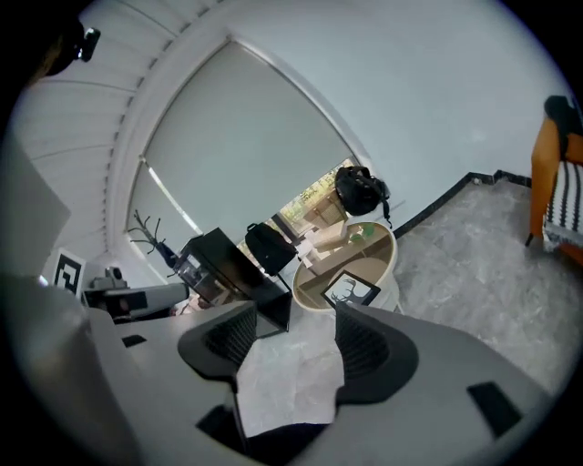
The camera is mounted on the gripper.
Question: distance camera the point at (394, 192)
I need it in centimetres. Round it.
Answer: 88 centimetres

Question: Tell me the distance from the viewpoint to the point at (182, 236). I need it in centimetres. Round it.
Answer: 149 centimetres

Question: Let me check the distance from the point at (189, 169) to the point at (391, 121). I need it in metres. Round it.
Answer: 1.85 metres

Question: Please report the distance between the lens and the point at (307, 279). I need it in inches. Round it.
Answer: 31 inches

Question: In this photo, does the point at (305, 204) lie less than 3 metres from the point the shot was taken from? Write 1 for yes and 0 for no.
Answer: 1

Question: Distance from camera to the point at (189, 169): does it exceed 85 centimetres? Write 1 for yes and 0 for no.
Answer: 1

